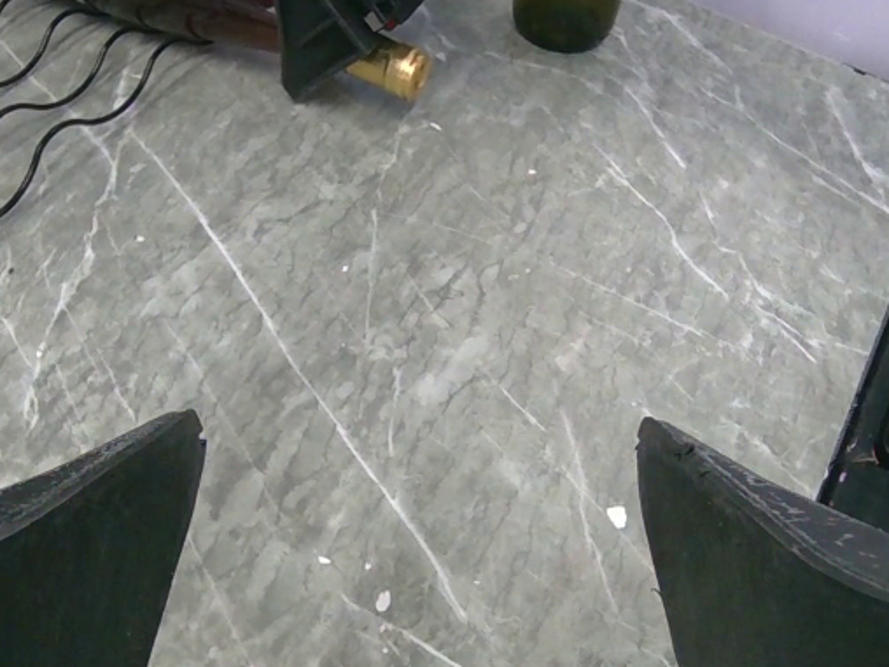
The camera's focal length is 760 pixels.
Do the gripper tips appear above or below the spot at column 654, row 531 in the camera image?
In the camera image, the gripper tips are above the spot at column 654, row 531.

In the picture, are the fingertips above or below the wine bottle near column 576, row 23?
The fingertips appear below the wine bottle near column 576, row 23 in the picture.

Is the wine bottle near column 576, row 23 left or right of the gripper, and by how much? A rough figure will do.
Approximately 4 inches right.

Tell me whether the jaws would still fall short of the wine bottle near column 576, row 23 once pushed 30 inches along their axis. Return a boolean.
false

